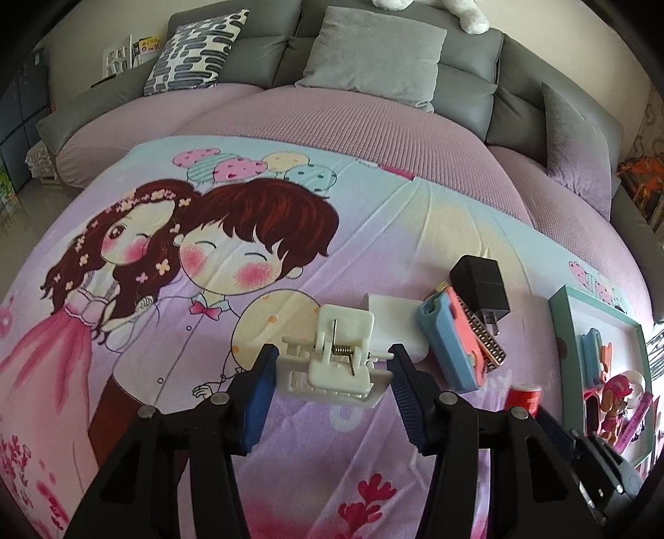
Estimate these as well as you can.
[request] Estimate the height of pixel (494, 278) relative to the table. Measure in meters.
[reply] Its height is 0.024 m.
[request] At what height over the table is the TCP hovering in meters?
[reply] The tips are 0.029 m up.
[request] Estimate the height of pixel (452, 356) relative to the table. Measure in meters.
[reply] It's 0.029 m up.
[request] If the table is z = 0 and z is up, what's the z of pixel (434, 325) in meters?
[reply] Its height is 0.036 m.
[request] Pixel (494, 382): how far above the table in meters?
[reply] It's 0.000 m up.
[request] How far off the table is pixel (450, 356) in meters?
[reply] It's 0.029 m up.
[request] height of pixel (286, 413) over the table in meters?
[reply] Its height is 0.000 m.
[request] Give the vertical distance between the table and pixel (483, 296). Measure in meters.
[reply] Its height is 0.022 m.
